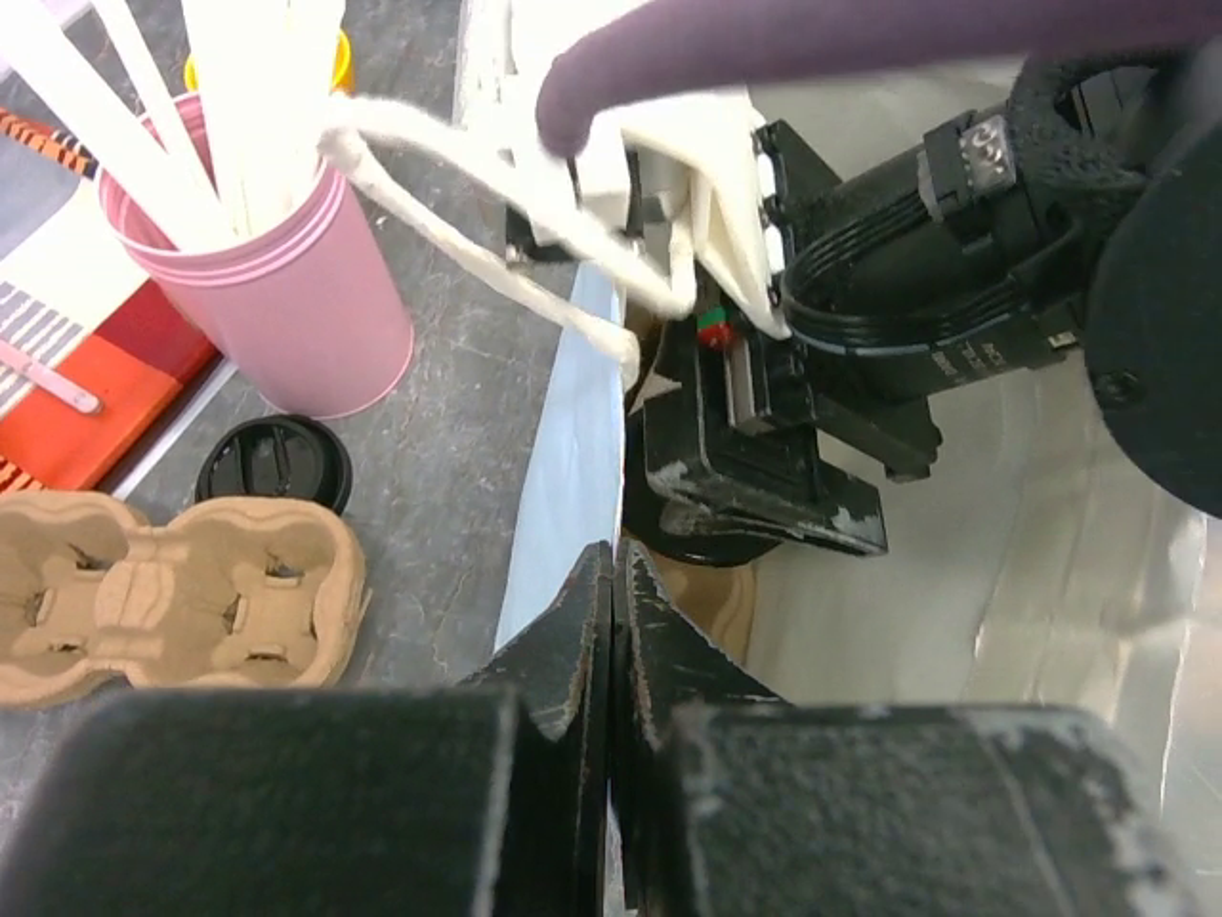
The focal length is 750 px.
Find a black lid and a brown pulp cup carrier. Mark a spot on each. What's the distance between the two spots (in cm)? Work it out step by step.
Black lid: at (273, 457), depth ≈ 43.8 cm
Brown pulp cup carrier: at (243, 593), depth ≈ 40.0 cm
Gap across the image ≈ 7.3 cm
Depth gap = 43.8 - 40.0 = 3.8 cm
Distance = √(gap across the image² + depth gap²) = √(7.3² + 3.8²) = 8.2 cm
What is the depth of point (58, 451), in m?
0.447
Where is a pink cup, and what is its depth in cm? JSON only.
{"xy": [298, 304], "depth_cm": 36.9}
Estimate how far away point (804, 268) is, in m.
0.160
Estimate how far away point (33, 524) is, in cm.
38.3
